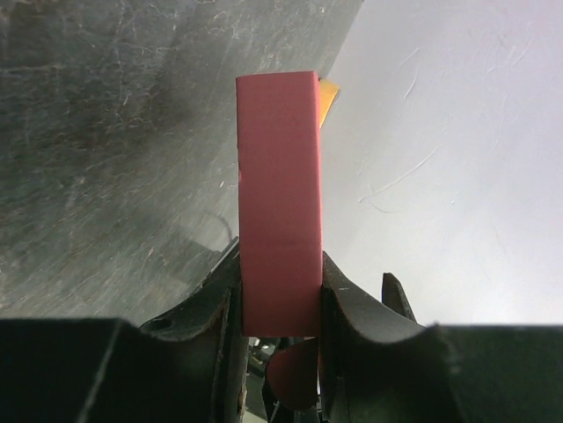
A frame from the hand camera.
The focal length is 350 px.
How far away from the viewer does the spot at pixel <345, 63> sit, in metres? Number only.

0.695

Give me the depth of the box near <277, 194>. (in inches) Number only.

4.0

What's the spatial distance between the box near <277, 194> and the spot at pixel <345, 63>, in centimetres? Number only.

67.4

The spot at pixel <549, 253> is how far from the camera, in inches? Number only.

29.8

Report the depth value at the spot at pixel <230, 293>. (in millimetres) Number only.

97

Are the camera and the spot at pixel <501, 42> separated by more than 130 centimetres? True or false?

false

